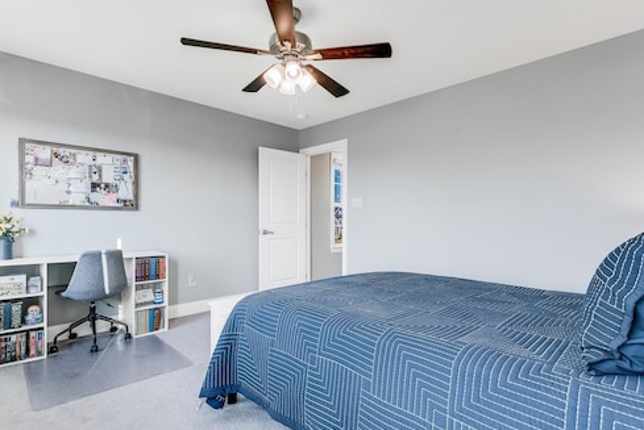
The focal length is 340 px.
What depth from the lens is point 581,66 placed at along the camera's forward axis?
8.41 ft

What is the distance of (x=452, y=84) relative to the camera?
3336mm

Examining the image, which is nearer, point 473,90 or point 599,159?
point 599,159

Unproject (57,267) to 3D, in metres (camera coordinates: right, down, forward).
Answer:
(-2.32, 0.47, 3.14)

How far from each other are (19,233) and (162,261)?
1095 mm

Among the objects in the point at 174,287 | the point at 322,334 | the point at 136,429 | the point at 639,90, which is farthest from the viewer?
the point at 174,287

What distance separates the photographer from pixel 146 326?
10.9 feet

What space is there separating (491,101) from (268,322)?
9.01 ft

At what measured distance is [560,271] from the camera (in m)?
2.61

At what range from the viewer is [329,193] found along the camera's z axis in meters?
5.45

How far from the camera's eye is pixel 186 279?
12.9 ft

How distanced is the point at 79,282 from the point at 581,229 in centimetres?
397

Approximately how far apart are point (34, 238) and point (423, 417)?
3439 millimetres

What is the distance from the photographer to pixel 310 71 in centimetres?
235

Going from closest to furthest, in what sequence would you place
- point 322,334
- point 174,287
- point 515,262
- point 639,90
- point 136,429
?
point 322,334, point 136,429, point 639,90, point 515,262, point 174,287

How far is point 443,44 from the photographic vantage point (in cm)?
259

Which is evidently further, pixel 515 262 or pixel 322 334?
pixel 515 262

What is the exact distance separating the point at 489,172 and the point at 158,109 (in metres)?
3.39

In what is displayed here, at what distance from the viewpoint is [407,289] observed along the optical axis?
2.13 m

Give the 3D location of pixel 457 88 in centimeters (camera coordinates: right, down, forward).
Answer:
(133, -122, 331)

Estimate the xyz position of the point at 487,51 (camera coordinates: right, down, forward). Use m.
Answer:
(1.32, -1.28, 2.68)

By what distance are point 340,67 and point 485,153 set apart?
1.52m
